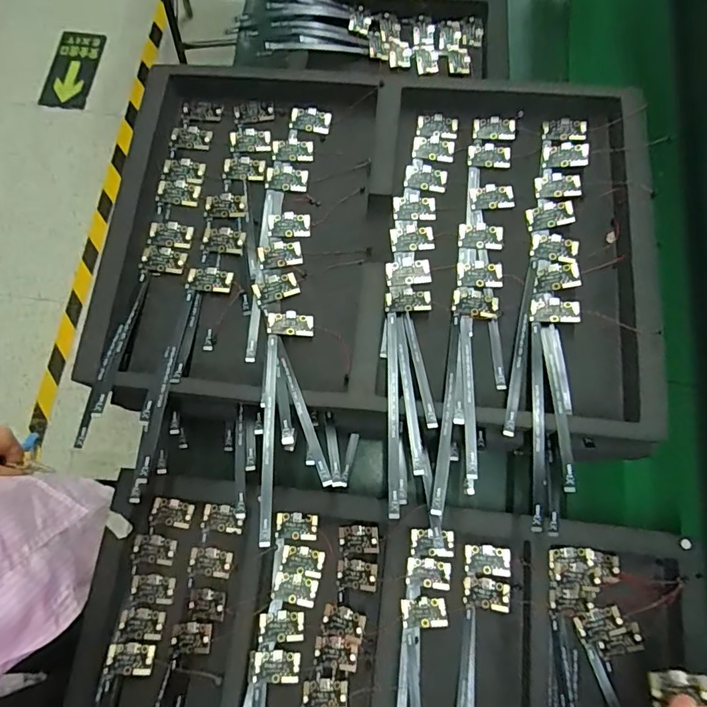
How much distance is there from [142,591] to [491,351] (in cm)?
35.6

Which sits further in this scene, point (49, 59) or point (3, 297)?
point (49, 59)

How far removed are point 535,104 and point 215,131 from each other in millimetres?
299

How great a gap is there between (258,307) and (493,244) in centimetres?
20.6

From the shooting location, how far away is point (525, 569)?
0.396 metres

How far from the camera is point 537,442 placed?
339mm

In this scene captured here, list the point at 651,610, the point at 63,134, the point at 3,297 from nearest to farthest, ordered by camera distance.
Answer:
the point at 651,610 → the point at 3,297 → the point at 63,134

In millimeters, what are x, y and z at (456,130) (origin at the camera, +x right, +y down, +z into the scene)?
(96, -208, 451)

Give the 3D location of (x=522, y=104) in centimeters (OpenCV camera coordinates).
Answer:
(15.6, -23.0, 44.8)

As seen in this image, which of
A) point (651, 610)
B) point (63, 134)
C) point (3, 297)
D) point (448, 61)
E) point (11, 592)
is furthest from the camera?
point (63, 134)

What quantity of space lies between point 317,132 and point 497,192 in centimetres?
17.6

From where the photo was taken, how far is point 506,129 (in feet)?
1.458

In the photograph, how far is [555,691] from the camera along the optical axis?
1.248ft

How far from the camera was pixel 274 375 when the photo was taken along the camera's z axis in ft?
1.181

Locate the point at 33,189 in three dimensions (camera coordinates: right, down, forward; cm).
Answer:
(-93.7, -48.1, 141.4)

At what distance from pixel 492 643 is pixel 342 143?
448 millimetres

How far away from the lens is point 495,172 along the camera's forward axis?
17.04 inches

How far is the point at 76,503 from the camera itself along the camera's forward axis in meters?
0.484

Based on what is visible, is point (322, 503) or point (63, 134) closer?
point (322, 503)

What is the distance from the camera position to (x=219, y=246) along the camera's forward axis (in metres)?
0.417

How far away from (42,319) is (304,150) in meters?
1.134

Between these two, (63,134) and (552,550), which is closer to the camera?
(552,550)

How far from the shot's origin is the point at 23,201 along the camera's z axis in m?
1.399
